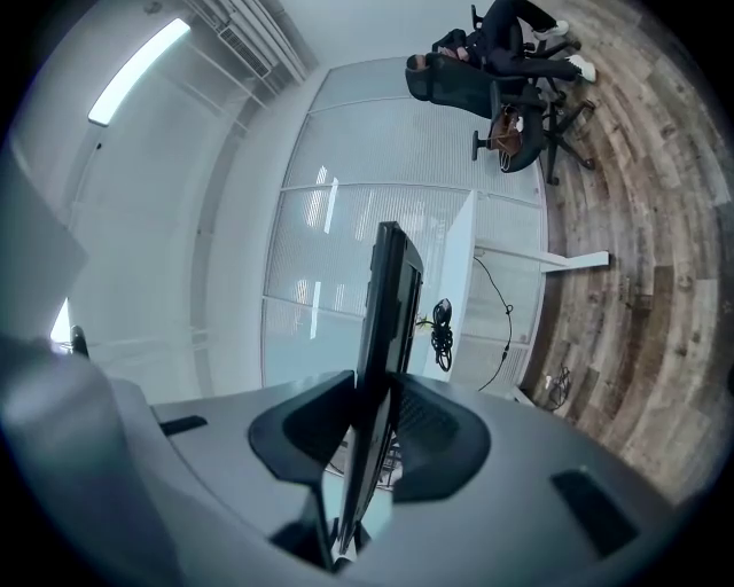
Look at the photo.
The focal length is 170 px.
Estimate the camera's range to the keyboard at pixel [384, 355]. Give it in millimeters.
91 mm
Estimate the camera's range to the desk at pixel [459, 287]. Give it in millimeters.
586 mm
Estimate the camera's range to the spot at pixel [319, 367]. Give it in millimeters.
1313 mm
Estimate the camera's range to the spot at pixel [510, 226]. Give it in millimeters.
945 mm
